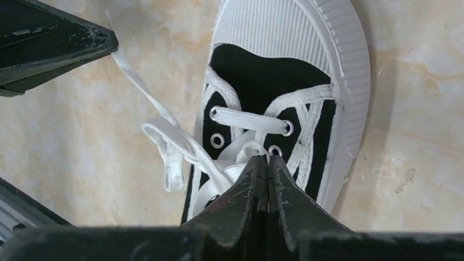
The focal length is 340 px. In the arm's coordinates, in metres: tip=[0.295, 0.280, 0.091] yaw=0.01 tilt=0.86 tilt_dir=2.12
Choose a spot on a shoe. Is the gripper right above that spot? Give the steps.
Shoe: at (284, 102)
Spot straight below the gripper: (299, 146)
Error right in the picture: about -0.009 m
Error up in the picture: about 0.023 m
Picture right, in the arm's axes = (cos(yaw), sin(yaw)) = (cos(0.01), sin(0.01)) = (1.000, 0.010)
Picture up, in the arm's axes = (-sin(yaw), cos(yaw)) = (-0.010, 1.000)
Move = error right * picture right + error up * picture up = -0.009 * (1.000, 0.010) + 0.023 * (-0.010, 1.000) = (-0.009, 0.023) m
Goal = tip + move = (0.295, 0.280) + (-0.009, 0.023) = (0.286, 0.303) m
Distance to move = sqrt((-0.009)^2 + 0.023^2) = 0.025 m
Lined up (within 0.02 m)? 0.025 >= 0.02, so no
